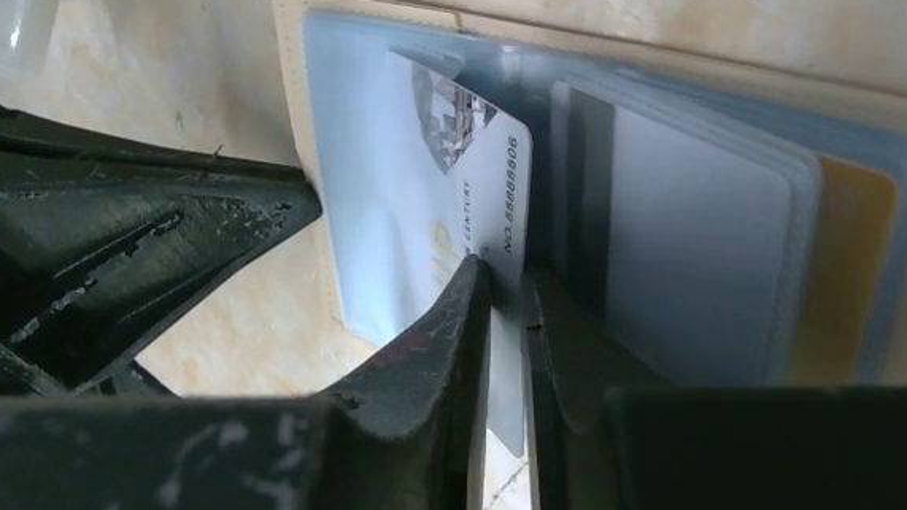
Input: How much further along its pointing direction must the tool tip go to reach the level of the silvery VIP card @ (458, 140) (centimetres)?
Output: 1.5 cm
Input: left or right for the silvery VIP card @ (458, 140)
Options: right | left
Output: left
